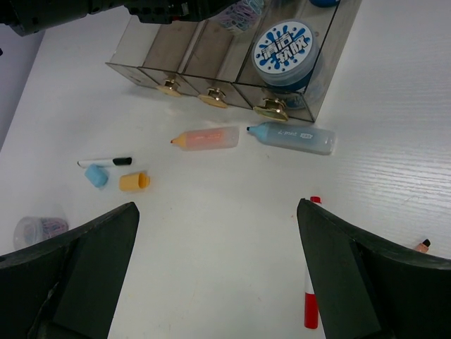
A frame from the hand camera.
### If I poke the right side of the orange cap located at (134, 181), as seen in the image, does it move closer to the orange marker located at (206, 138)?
no

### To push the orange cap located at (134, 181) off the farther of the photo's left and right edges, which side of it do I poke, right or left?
left

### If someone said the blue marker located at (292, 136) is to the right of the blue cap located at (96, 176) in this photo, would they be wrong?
no

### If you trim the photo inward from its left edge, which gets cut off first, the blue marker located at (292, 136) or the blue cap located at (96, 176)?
the blue cap

